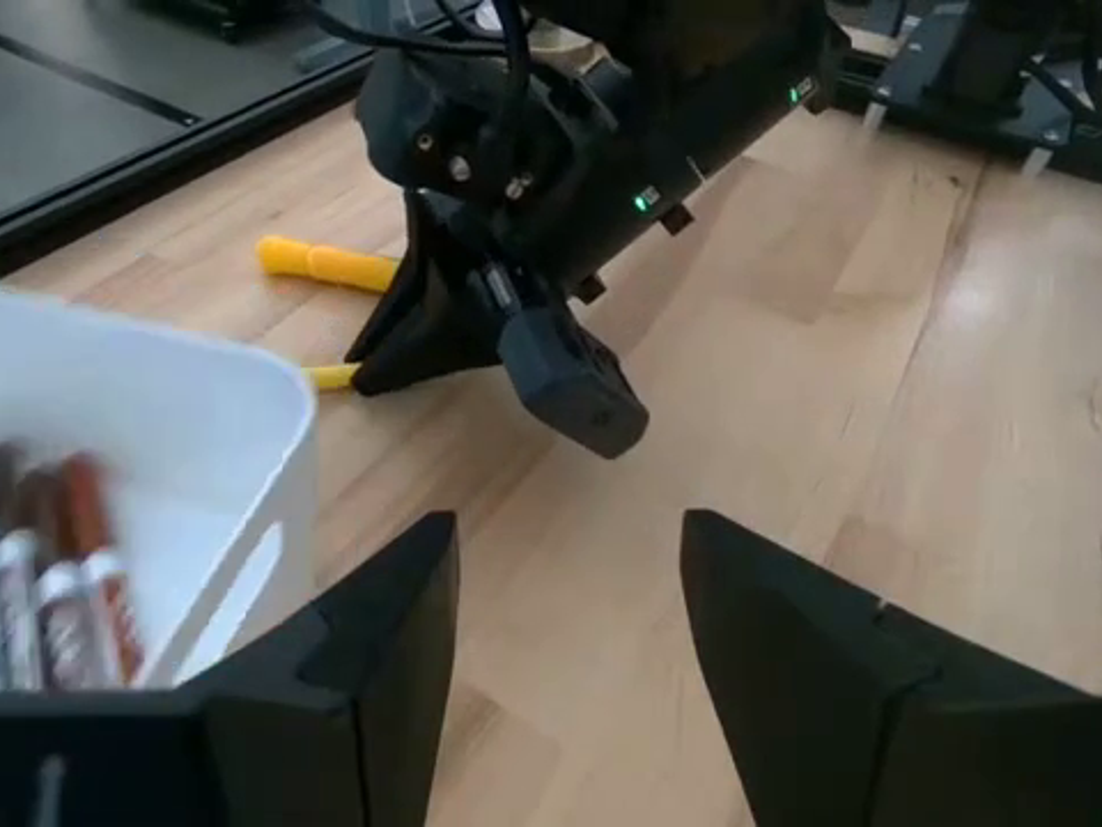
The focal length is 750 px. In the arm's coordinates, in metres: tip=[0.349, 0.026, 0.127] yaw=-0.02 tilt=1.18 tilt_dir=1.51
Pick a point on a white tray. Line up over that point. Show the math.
White tray: at (21, 529)
Going straight down, the gripper lands: below the image
Offset right in the image ≈ -0.164 m
Offset up in the image ≈ 0.089 m
Image right, in the arm's axes = (cos(yaw), sin(yaw)) = (cos(-0.02), sin(-0.02)) = (1.000, -0.020)
Image up, in the arm's axes = (-sin(yaw), cos(yaw)) = (0.020, 1.000)
Move = offset right · image right + offset up · image up = -0.164 · (1.000, -0.020) + 0.089 · (0.020, 1.000) = (-0.162, 0.092) m
Target = tip + move = (0.349, 0.026) + (-0.162, 0.092) = (0.187, 0.118) m
Distance to move = √((-0.162)² + 0.092²) = 0.186 m
Already lined up (within 0.02 m)? 0.186 ≥ 0.02, so no
